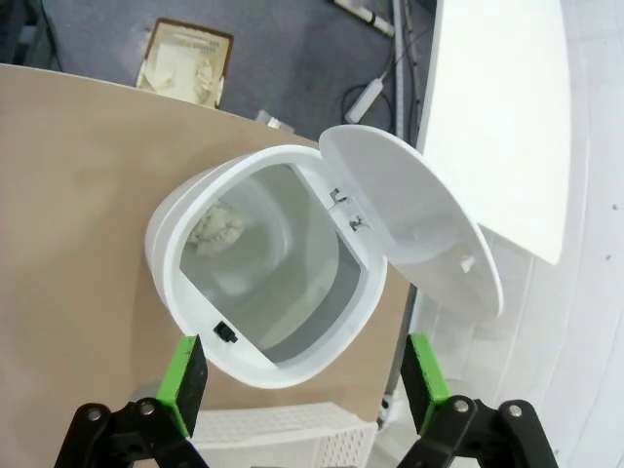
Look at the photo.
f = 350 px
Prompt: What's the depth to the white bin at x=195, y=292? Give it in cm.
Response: I'd say 17.5 cm.

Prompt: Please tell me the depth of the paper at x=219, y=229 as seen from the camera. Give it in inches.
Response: 12.1 in.

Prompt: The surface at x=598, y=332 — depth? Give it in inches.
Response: Depth: 35.1 in.

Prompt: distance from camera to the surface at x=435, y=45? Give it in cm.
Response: Close to 44.4 cm.

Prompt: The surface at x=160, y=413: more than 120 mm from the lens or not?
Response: nope

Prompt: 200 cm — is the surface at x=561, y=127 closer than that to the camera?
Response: yep

